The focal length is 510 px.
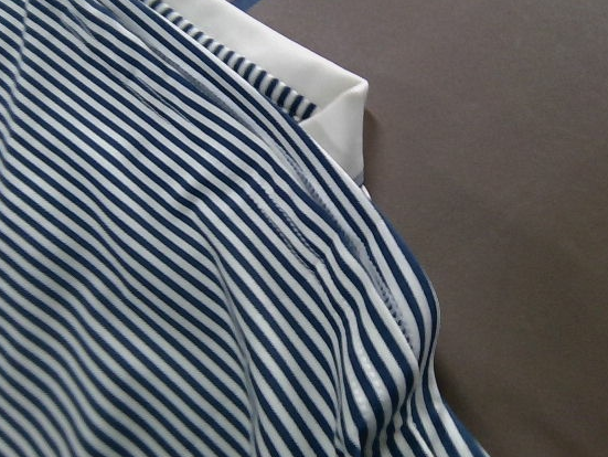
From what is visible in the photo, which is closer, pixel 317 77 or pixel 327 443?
pixel 327 443

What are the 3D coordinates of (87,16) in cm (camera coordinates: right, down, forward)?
(-10.3, -10.1, 24.0)

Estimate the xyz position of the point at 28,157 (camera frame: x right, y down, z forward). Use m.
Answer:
(-0.123, -0.032, 0.228)

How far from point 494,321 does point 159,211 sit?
0.464ft

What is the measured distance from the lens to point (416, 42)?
0.230m

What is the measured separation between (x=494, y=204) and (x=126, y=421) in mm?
168

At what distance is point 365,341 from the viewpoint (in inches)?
6.78

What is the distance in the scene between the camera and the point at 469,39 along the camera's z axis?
0.744ft

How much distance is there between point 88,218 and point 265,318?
0.090m

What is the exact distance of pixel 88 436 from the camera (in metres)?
0.198

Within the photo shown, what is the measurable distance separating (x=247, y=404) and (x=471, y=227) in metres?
0.112

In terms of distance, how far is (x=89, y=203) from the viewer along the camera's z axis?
8.60 inches

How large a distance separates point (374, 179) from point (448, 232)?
0.125 feet

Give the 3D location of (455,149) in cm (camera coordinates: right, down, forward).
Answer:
(6.4, -3.4, 21.6)

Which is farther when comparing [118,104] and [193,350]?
[118,104]

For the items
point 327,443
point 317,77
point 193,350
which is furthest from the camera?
point 317,77

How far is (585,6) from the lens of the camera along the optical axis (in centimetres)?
22.2

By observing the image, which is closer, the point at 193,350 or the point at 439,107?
the point at 193,350

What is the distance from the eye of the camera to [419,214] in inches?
8.36

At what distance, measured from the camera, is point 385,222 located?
18.5cm

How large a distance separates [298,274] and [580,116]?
135 millimetres

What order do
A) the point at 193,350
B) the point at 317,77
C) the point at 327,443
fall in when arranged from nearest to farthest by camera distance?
the point at 327,443, the point at 193,350, the point at 317,77

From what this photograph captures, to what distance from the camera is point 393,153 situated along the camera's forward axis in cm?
22.0
